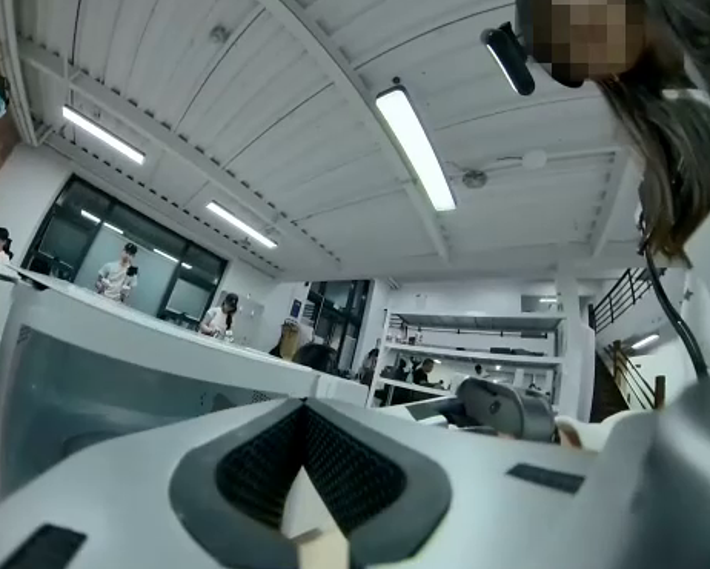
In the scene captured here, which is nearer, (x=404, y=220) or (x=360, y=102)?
(x=360, y=102)

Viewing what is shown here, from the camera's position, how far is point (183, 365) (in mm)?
164

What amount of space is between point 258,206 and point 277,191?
0.354 metres

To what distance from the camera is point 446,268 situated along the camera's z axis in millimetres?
3277

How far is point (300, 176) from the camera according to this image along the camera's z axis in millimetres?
2343

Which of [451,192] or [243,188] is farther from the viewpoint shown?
[243,188]

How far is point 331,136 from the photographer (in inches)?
73.39

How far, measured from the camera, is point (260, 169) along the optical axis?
2.294 m

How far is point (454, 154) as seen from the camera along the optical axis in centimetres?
187.2

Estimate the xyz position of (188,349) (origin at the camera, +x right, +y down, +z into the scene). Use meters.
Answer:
(-0.145, 0.059, 0.166)

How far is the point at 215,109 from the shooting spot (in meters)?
1.579

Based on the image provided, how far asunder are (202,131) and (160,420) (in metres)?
2.632

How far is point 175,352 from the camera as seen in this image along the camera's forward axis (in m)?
0.158

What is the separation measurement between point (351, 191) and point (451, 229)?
129.5 centimetres

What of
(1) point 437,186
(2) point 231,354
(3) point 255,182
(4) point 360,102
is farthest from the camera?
(3) point 255,182

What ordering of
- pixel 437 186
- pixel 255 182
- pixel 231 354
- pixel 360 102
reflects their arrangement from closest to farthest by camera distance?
1. pixel 231 354
2. pixel 360 102
3. pixel 437 186
4. pixel 255 182

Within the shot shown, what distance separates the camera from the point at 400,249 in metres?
3.397

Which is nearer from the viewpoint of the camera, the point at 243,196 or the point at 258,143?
the point at 258,143

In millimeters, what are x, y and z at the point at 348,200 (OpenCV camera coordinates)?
(-60, -969, 2625)

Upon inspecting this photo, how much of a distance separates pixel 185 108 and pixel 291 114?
41.71 inches

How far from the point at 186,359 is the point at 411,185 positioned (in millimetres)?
2252

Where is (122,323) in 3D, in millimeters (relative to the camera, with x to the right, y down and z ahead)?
(-174, 30, 120)

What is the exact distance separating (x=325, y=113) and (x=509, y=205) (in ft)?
6.574
